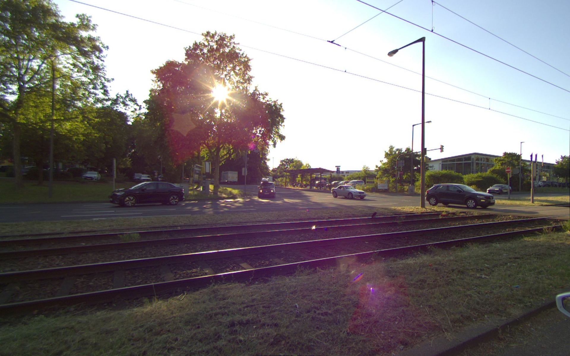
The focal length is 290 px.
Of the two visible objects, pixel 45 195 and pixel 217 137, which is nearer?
pixel 45 195

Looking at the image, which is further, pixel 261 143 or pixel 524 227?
pixel 261 143

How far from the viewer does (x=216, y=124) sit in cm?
3818

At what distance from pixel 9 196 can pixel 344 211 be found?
24.1 metres

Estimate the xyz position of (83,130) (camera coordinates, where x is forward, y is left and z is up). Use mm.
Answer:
(29096, 20293, 4728)

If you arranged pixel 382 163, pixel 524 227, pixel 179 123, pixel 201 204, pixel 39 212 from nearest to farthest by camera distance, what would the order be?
pixel 524 227 < pixel 39 212 < pixel 201 204 < pixel 179 123 < pixel 382 163

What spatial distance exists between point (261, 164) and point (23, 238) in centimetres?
7150

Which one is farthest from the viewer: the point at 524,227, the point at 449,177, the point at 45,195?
the point at 449,177

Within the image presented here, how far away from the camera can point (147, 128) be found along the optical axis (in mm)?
44595

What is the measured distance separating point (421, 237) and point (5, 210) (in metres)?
18.0

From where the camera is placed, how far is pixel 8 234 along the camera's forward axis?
7431 millimetres

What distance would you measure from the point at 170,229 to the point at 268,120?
2949 cm

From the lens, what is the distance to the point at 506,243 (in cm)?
666

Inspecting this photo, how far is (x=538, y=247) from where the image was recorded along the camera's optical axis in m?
6.05

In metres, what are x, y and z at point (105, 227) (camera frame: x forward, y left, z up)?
(8.53, 5.29, -1.34)

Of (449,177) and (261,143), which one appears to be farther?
(449,177)

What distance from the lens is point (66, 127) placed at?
27416mm

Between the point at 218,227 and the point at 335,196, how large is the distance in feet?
67.6

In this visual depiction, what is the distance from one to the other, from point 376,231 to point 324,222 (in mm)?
2342

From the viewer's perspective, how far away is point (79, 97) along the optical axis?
960 inches

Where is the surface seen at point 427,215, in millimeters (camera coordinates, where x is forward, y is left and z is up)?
(14139, -6788, -1643)

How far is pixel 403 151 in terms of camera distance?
41.7m

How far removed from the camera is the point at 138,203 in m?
18.5
